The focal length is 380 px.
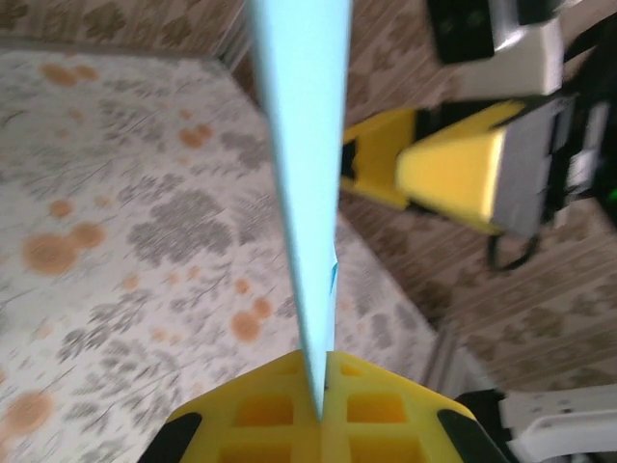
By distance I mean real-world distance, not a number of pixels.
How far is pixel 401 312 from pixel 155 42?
66.0cm

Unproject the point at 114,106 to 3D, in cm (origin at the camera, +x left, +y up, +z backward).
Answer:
(27.4, 17.4, -51.7)

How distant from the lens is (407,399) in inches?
2.64

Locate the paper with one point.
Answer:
(307,174)

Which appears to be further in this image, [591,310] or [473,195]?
[591,310]

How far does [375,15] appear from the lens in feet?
2.17

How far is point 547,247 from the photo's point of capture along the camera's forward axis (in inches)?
25.37

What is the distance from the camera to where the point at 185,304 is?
42.5cm

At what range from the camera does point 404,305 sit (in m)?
0.72

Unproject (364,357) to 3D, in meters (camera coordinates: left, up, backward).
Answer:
(-0.081, -0.190, -0.569)

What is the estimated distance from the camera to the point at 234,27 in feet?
2.50

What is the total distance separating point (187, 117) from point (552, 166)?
561 mm

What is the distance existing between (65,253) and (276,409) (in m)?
0.38

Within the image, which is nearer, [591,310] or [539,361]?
[591,310]

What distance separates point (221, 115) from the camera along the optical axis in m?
0.67

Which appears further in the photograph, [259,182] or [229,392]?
[259,182]

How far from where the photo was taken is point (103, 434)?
1.022 feet

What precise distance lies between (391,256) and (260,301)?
38.0 cm
